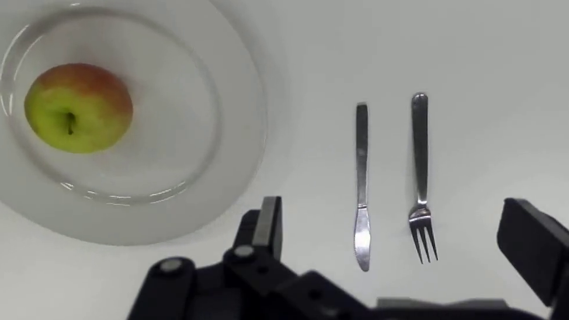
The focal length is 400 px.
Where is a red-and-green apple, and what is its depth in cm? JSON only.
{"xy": [78, 100], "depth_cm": 27.9}
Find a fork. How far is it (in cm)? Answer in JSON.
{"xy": [421, 225], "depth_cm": 44.2}
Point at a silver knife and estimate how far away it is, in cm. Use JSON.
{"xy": [361, 113], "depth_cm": 37.9}
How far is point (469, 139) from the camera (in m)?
0.406
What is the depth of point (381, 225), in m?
0.439
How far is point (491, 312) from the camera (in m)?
0.085
